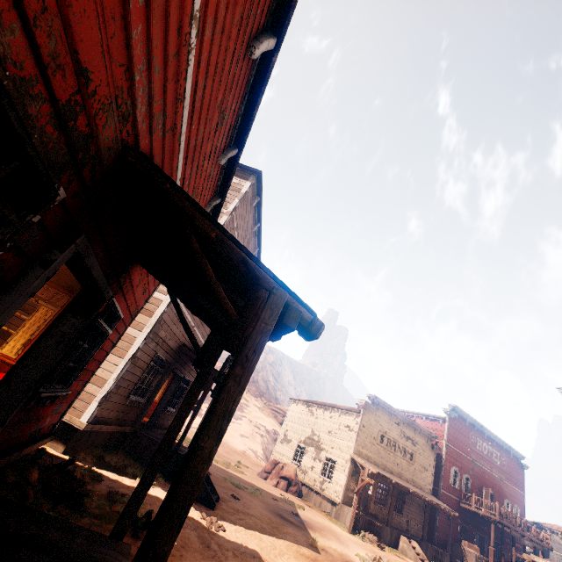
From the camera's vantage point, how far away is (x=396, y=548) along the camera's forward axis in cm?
1892

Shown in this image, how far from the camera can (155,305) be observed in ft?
28.5

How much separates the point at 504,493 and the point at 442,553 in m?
15.6

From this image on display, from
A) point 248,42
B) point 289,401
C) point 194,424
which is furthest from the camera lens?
point 289,401

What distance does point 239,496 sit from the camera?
12.5m

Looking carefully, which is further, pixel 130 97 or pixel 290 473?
pixel 290 473

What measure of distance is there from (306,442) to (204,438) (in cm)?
2728

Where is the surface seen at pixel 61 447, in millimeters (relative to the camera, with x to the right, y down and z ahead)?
(-5360, 4071, 6875)

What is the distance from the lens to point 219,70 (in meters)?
3.26

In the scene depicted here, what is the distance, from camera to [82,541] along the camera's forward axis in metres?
2.86

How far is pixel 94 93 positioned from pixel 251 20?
2.59 meters

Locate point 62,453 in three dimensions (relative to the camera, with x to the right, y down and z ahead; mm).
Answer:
(-5336, 4219, 6871)

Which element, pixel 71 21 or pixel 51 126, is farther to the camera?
pixel 51 126

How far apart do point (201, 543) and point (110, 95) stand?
8254mm

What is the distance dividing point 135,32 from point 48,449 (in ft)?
28.9

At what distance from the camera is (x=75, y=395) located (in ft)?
18.4

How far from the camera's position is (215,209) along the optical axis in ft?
25.7

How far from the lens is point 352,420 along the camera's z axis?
22844mm

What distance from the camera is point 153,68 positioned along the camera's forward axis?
215cm

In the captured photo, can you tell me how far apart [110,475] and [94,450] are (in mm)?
1299

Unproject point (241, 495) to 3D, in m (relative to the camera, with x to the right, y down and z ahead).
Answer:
(-1.82, 9.80, 12.82)

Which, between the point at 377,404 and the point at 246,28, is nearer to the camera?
the point at 246,28

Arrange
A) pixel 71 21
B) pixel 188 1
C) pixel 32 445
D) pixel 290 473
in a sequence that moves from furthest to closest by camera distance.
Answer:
pixel 290 473, pixel 32 445, pixel 188 1, pixel 71 21
